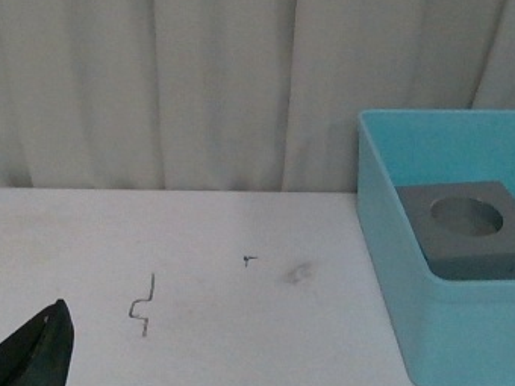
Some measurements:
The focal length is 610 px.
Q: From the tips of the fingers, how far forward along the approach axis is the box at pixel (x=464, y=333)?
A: about 19.3cm
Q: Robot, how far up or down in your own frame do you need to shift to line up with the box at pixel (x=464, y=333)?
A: down 19.2cm
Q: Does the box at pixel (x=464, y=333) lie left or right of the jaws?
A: right
